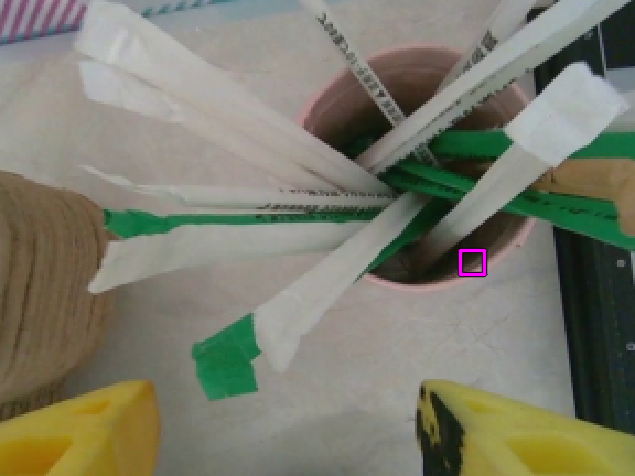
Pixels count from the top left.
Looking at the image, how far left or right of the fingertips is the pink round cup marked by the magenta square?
Probably 7.4 cm to the right.
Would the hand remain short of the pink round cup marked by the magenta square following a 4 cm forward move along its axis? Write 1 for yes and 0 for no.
1
